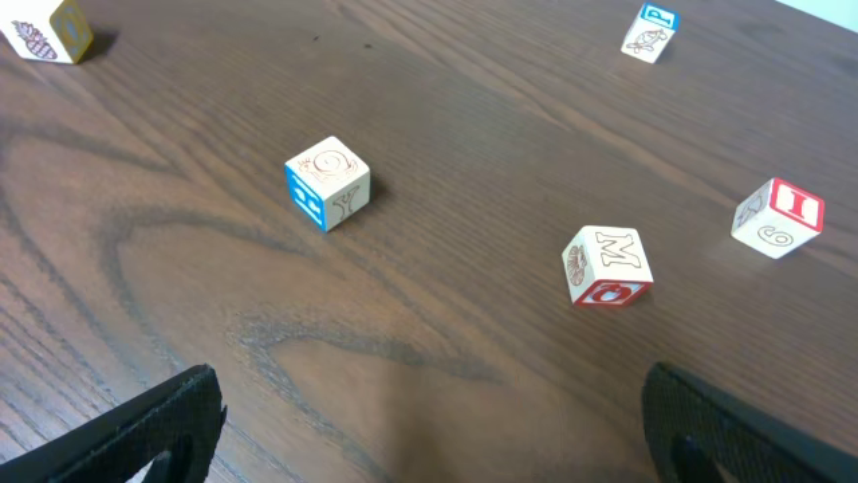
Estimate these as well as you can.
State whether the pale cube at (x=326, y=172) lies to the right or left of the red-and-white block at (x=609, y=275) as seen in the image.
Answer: left
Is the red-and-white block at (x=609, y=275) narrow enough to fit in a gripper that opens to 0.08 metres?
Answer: yes
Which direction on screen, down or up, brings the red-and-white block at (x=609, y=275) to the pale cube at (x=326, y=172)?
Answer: up
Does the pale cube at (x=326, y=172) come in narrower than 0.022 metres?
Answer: no
